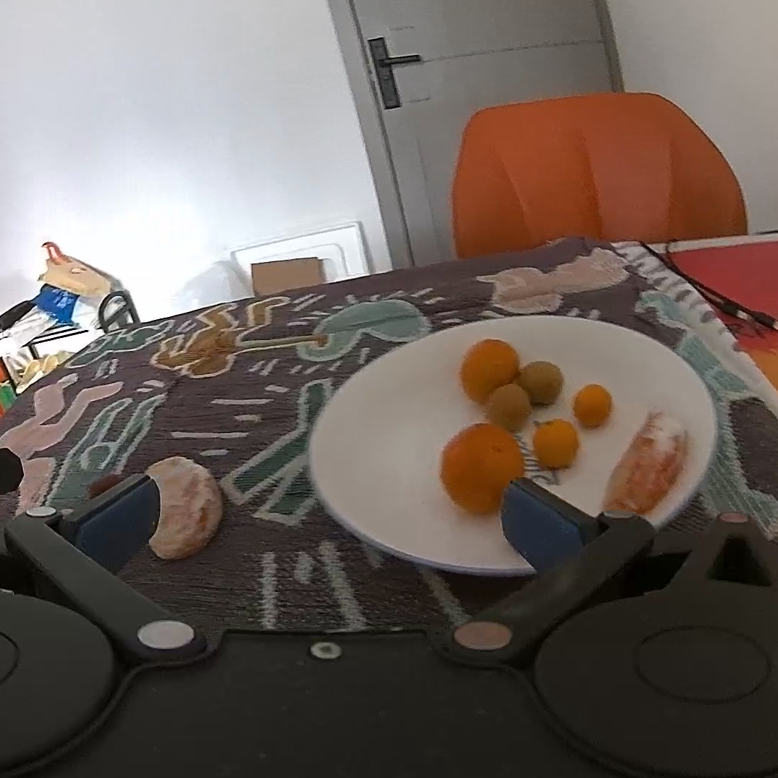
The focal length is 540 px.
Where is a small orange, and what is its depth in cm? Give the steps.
Pixel: (482, 459)
Endpoints: (454, 501), (505, 431)
Apparent size = √((505 - 454)² + (501 - 431)²) = 87 px
Real size ≈ 4.0 cm
Distance = focal length × real size / apparent size = 540 × 4.0 / 87 = 24.8 cm
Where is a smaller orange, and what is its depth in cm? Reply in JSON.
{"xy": [554, 442], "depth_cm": 24.6}
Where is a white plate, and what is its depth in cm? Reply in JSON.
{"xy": [381, 436], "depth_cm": 29.6}
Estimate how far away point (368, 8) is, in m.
1.451
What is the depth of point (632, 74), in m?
1.325
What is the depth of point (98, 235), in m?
1.939
